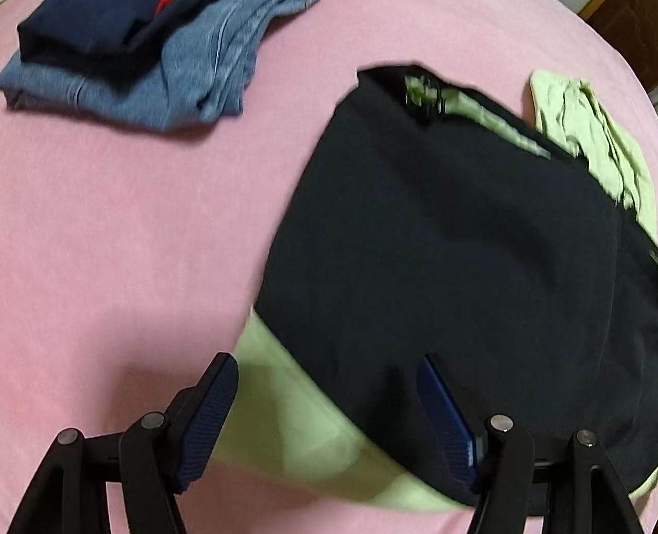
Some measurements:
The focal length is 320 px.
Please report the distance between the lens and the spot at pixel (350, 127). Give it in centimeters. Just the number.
19.2
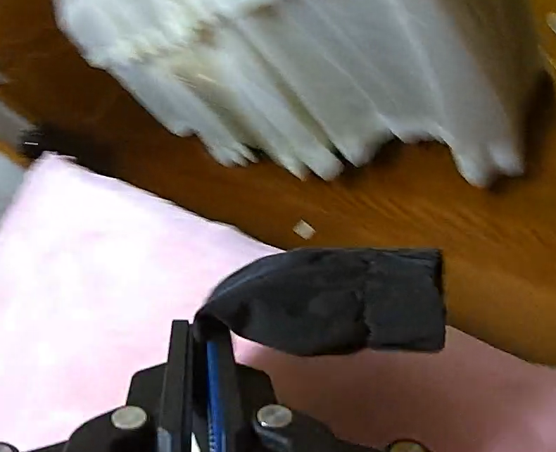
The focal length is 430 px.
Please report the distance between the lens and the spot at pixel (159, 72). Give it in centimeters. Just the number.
126.9
